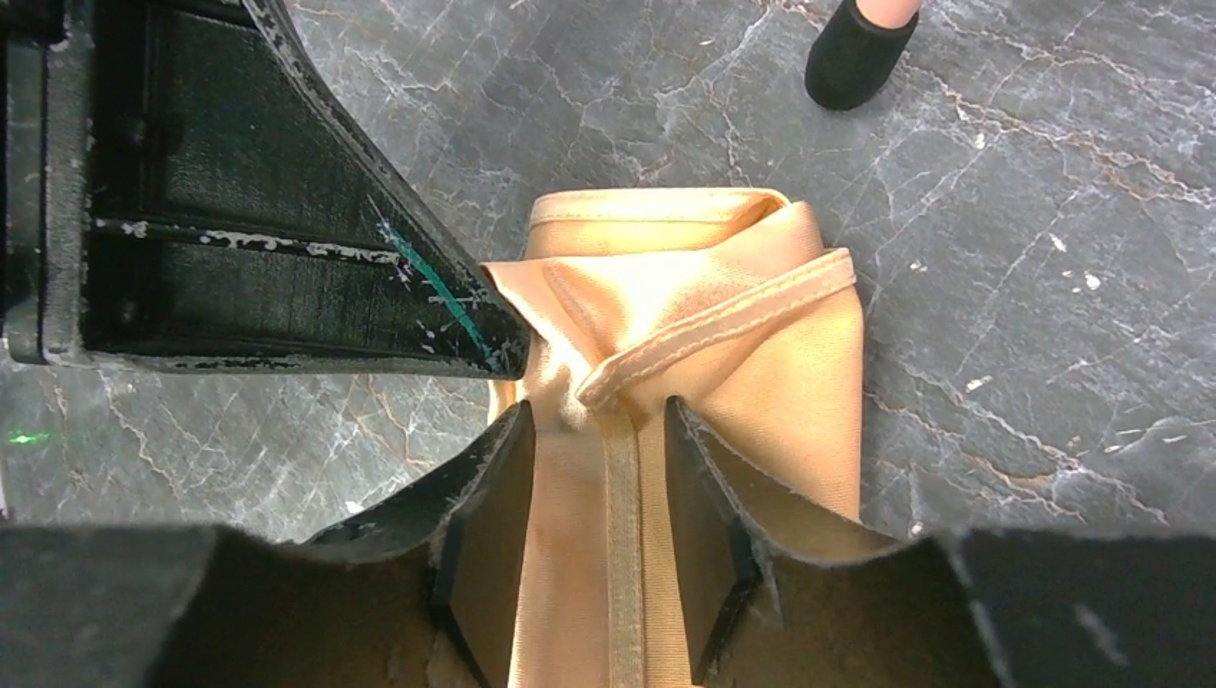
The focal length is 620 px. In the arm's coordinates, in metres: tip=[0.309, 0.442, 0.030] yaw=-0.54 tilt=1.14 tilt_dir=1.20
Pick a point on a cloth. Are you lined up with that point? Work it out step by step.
Cloth: pixel (681, 293)
Where the gripper would land, going straight down: (598, 415)
Offset right in the image ≈ 0.023 m
Offset up in the image ≈ 0.026 m
Image right, in the arm's axes = (cos(yaw), sin(yaw)) = (cos(-0.54), sin(-0.54)) = (0.858, -0.514)
Image up, in the arm's axes = (-sin(yaw), cos(yaw)) = (0.514, 0.858)
Move = offset right × image right + offset up × image up = 0.023 × (0.858, -0.514) + 0.026 × (0.514, 0.858) = (0.033, 0.010) m
Goal = tip + move = (0.309, 0.442) + (0.033, 0.010) = (0.342, 0.452) m
Length of the move = √(0.033² + 0.010²) = 0.034 m
Lined up (within 0.02 m)? 0.034 ≥ 0.02, so no
